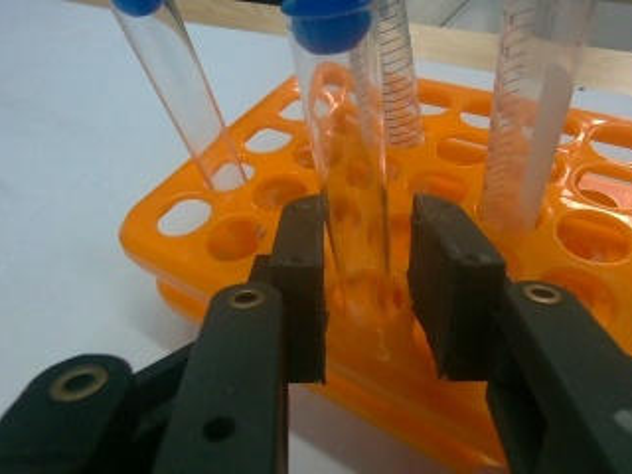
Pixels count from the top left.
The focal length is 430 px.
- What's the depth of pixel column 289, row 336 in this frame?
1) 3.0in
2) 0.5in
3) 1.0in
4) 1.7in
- 1)
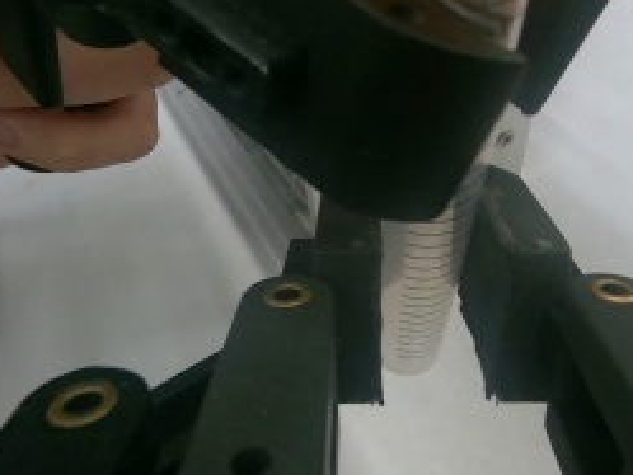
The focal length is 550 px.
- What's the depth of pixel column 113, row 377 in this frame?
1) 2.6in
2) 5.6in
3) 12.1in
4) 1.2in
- 1)
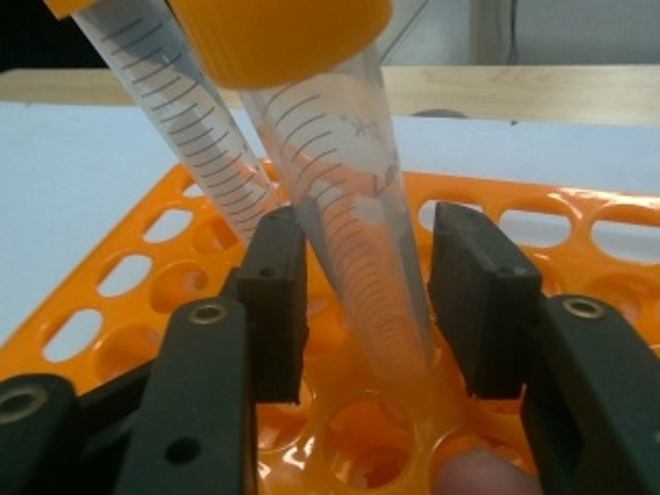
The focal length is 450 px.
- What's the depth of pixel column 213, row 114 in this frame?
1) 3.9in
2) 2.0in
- 1)
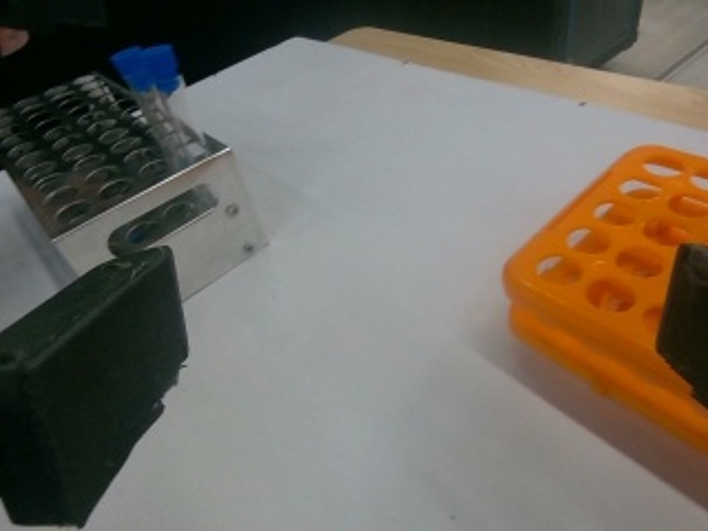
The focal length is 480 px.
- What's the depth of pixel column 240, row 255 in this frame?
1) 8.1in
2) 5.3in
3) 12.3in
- 3)
